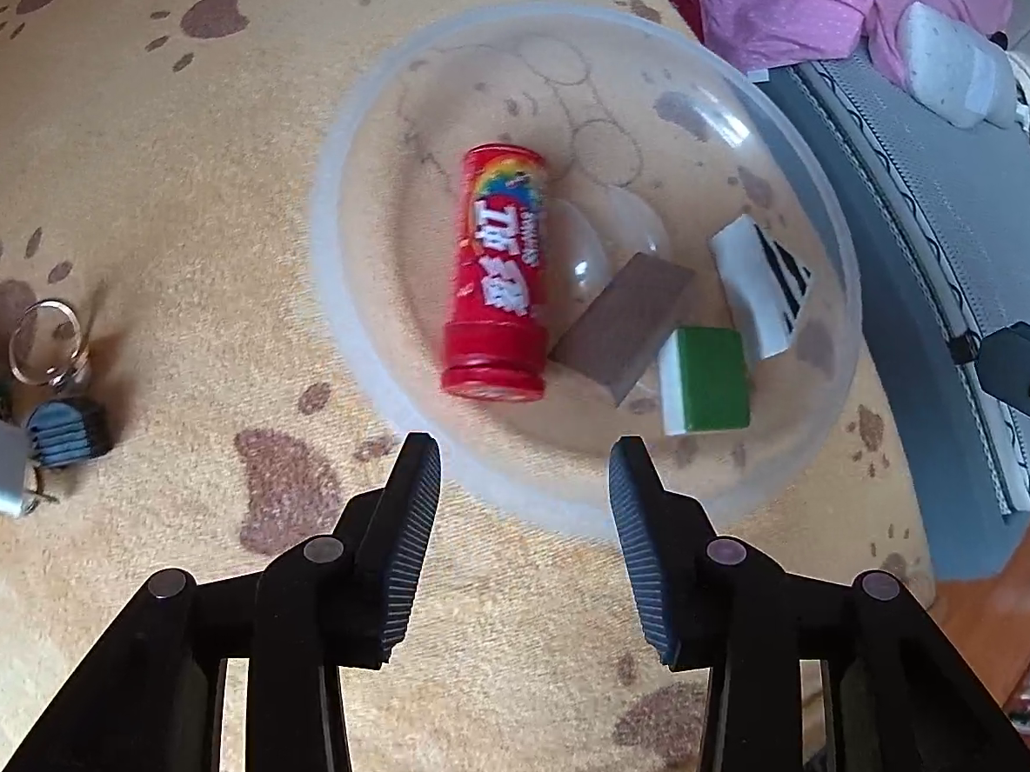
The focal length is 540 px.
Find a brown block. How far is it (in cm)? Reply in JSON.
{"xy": [620, 323], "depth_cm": 18.8}
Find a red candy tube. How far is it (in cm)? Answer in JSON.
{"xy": [498, 276], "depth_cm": 17.2}
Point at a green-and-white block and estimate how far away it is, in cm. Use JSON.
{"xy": [703, 380], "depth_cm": 18.7}
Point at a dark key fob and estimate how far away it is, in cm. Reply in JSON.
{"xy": [71, 429], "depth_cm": 13.0}
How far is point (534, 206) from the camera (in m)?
0.185
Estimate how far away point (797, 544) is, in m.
0.195
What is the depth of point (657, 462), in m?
0.194
